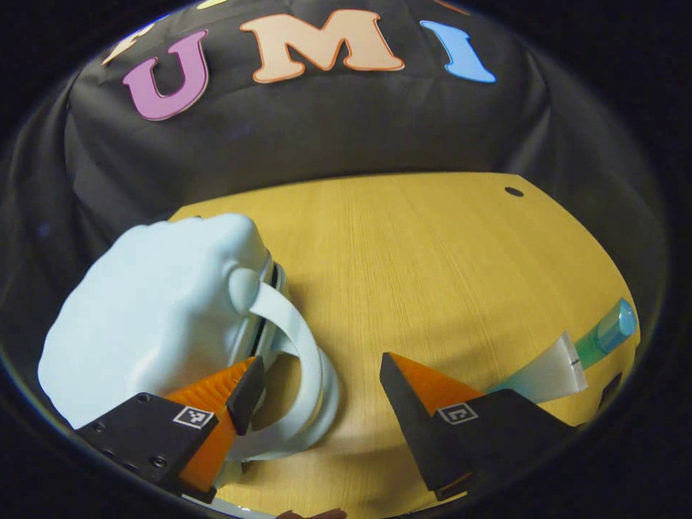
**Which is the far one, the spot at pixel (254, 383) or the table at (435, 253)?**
The table at (435, 253).

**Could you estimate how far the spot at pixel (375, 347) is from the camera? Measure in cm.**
22 cm.

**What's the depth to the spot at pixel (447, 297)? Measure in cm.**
26 cm.

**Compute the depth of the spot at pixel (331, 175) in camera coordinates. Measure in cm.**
53 cm.

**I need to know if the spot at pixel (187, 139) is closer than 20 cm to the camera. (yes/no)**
No.

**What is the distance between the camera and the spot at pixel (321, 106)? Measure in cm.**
38 cm.

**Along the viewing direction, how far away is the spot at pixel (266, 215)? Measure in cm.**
45 cm.

